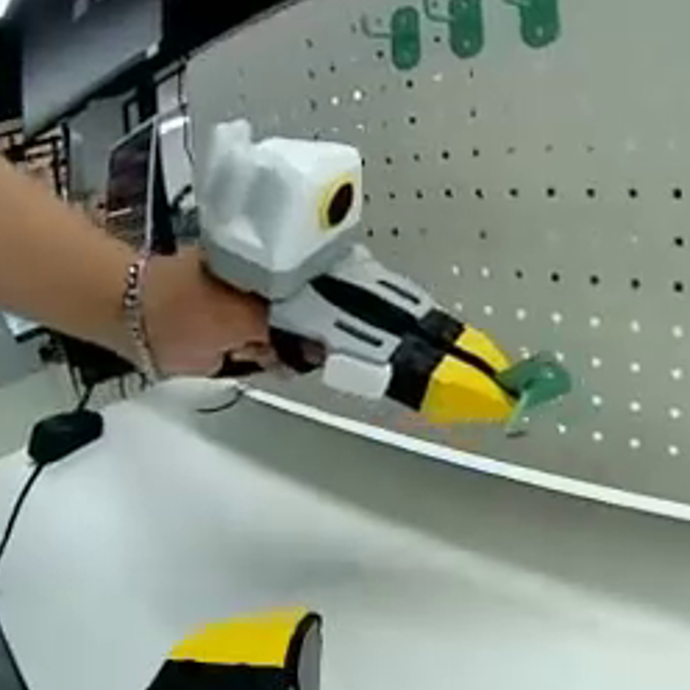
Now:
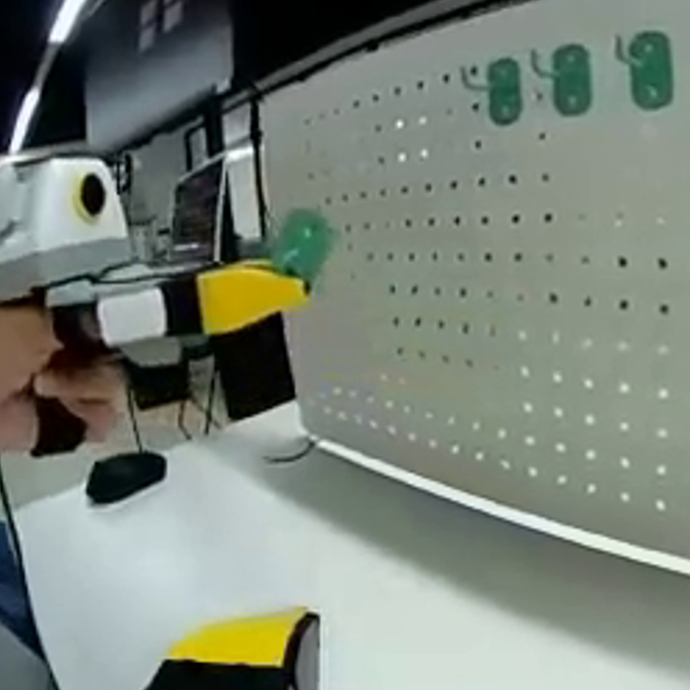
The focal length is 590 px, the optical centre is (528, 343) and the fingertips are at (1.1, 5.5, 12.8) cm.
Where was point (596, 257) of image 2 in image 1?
[525, 189]
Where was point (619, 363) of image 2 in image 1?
[550, 293]
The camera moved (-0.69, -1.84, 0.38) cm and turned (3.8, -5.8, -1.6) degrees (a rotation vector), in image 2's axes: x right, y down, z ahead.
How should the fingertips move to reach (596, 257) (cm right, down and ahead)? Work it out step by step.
Match in image 1: (525, 189)
Lens distortion: too large to triangulate
Depth by eye ≈ 35.1 cm
Right of the camera = (x - centre x) * depth / focal length = (596 - 528) * 35.1 / 590 = 4.0 cm
Down from the camera = (y - centre y) * depth / focal length = (257 - 343) * 35.1 / 590 = -5.1 cm
Offset = (right, down, depth) - fingertips = (4.0, -5.1, 35.1) - (1.1, 5.5, 12.8) = (2.9, -10.6, 22.3) cm
Between the fingers? no
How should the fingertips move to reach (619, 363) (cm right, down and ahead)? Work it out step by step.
Match in image 1: (550, 293)
Lens distortion: small
Corrected for the turn = (550, 293) rotated by (-3.8, 5.8, 1.6) degrees = (611, 333)
Disparity in y = 333 - 363 = -30 px
Pixels from centre = 333 - 343 = -10 px
Depth = (focal length * move down - pixels from centre * move ahead) / disparity = (590 * (-1.84) - (-10) * 0.38) / (-30) = (-1085.6 - (-3.8)) / (-30) = -1081.8 / (-30) = 36.1 cm
Right of the camera = (x - centre x) * depth / focal length = (619 - 528) * 36.1 / 590 = 5.6 cm
Down from the camera = (y - centre y) * depth / focal length = (363 - 343) * 36.1 / 590 = 1.2 cm
Offset = (right, down, depth) - fingertips = (5.6, 1.2, 36.1) - (1.1, 5.5, 12.8) = (4.5, -4.3, 23.3) cm
Between the fingers? no
